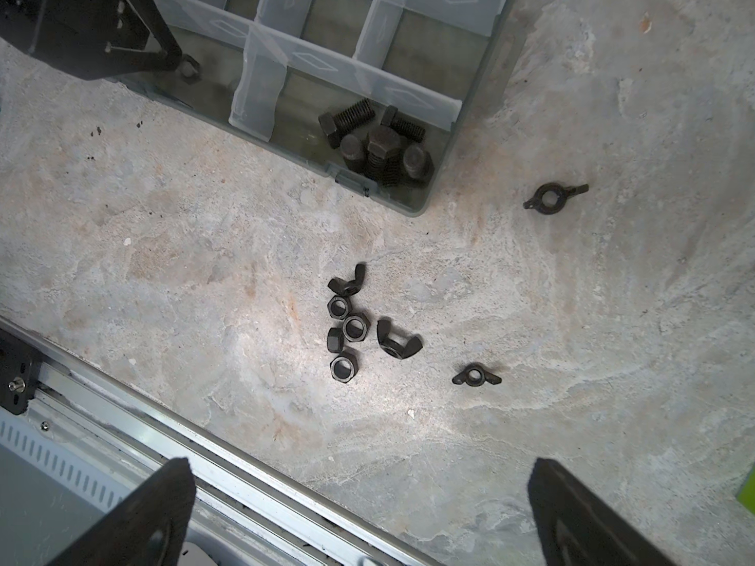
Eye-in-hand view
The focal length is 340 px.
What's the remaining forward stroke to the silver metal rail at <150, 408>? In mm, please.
About 189 mm, forward only.

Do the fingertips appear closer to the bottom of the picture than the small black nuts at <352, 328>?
Yes.

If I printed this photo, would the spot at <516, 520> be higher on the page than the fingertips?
No.

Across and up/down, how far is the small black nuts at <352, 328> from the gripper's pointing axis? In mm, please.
The alignment correction needed for the small black nuts at <352, 328> in the tool frame is 11 mm to the left and 81 mm down.

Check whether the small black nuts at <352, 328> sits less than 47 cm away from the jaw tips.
yes

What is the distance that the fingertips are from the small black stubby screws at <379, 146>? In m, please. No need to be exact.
Distance is 0.19 m.

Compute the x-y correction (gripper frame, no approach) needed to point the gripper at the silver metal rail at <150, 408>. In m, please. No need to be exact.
The in-plane displacement from the gripper axis to the silver metal rail at <150, 408> amounts to 0.21 m to the left and 0.18 m down.

